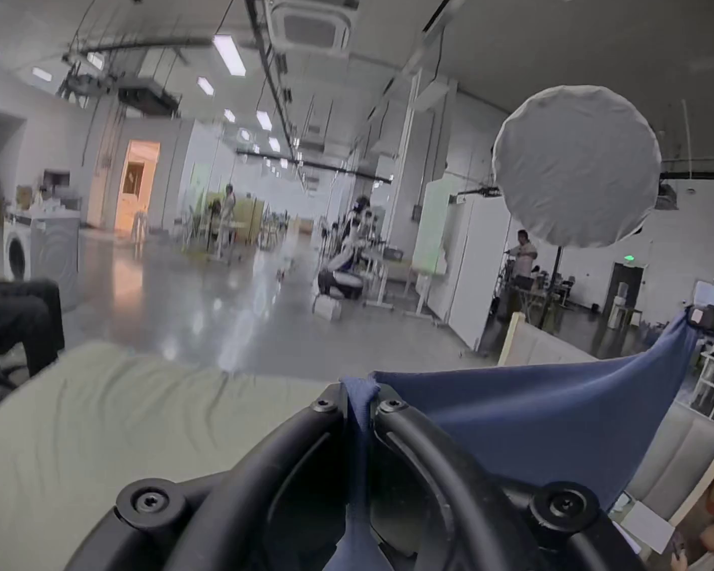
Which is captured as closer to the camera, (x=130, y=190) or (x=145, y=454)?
(x=145, y=454)

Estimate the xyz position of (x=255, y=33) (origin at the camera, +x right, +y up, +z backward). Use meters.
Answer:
(-1.450, 3.481, -2.783)

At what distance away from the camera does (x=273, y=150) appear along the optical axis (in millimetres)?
6734

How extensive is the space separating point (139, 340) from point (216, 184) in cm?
573.4

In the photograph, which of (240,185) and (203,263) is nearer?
(203,263)

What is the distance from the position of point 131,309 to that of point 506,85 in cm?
770.4

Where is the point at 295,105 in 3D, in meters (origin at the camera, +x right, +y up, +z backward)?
(-1.735, 4.969, -6.803)

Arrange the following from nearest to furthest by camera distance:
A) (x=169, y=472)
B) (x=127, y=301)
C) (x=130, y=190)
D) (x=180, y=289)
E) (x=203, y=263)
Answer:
1. (x=169, y=472)
2. (x=127, y=301)
3. (x=180, y=289)
4. (x=203, y=263)
5. (x=130, y=190)

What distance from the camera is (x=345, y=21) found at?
2126 millimetres

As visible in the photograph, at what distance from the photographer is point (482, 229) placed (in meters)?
3.23

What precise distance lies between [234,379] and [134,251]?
4.92 m

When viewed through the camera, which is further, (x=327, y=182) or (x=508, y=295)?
(x=327, y=182)

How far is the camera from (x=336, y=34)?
93.98 inches

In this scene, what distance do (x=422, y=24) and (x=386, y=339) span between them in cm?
545.0

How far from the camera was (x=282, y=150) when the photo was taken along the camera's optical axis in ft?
22.26

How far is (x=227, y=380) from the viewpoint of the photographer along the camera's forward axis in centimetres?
101.1

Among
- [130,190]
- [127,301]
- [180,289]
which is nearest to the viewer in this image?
[127,301]

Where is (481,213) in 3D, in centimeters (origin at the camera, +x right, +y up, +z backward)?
(156.0, 87.7, -329.0)

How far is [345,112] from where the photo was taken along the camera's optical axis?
7.00m

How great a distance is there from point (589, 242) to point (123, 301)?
390.5cm

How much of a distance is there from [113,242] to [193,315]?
148.63 inches

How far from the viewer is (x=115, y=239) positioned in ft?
14.92

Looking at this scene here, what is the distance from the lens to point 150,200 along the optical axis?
5.52 m
